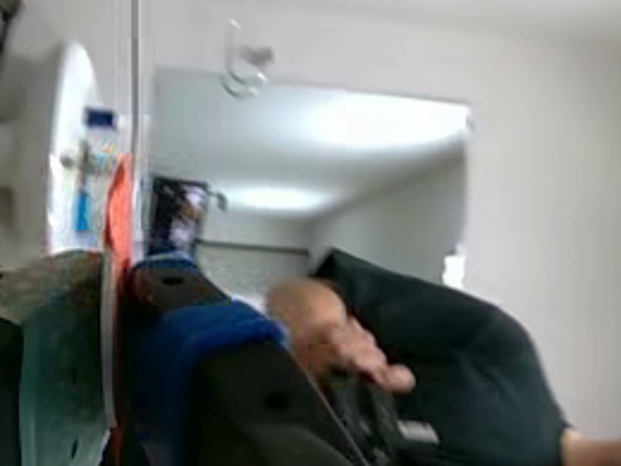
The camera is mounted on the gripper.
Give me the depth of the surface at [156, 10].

roughly 2.487 m

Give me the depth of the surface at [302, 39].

roughly 2.520 m

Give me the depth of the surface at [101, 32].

roughly 2.469 m

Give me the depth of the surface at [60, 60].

roughly 2.119 m

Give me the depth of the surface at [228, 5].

roughly 2.507 m

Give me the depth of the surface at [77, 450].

roughly 0.112 m

